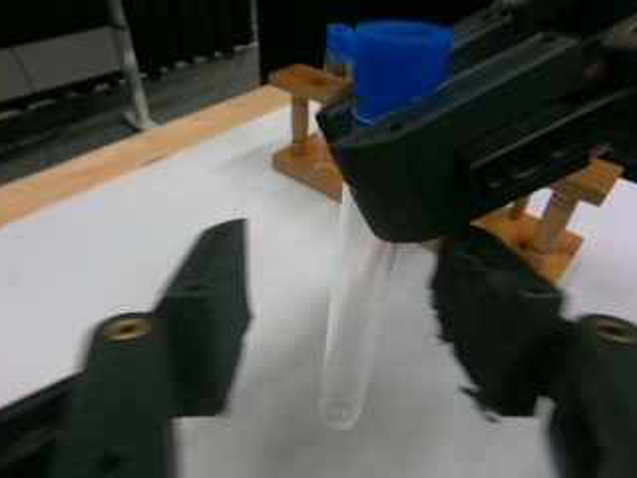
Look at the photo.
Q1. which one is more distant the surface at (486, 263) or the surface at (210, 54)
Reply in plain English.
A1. Between the surface at (486, 263) and the surface at (210, 54), the greater distance from the camera belongs to the surface at (210, 54).

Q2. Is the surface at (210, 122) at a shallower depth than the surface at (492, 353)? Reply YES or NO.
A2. NO

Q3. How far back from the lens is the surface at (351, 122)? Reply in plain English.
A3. The photo places the surface at (351, 122) at a depth of 84 mm.

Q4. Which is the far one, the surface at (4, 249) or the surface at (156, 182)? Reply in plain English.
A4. Between the surface at (4, 249) and the surface at (156, 182), the object deeper in the scene is the surface at (156, 182).

